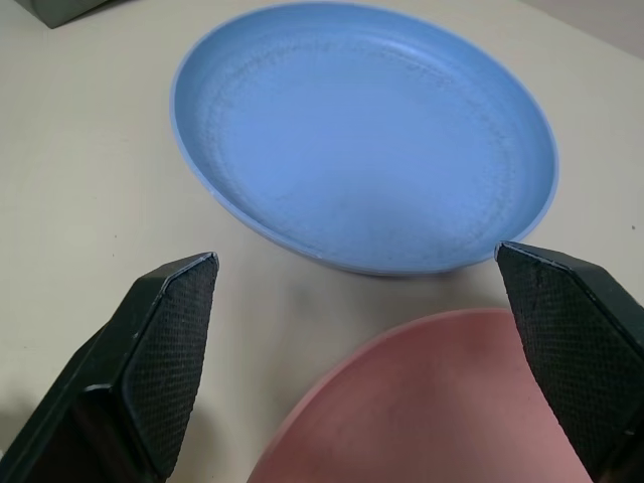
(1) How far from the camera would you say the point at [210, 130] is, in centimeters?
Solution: 20.2 centimeters
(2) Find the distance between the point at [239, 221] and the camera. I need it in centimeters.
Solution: 17.6 centimeters
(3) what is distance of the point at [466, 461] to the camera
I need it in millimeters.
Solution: 134 millimeters
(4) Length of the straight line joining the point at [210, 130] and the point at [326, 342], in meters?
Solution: 0.122 meters
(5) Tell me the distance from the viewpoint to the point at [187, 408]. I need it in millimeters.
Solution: 79 millimeters
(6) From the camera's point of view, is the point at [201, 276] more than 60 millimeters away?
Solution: yep
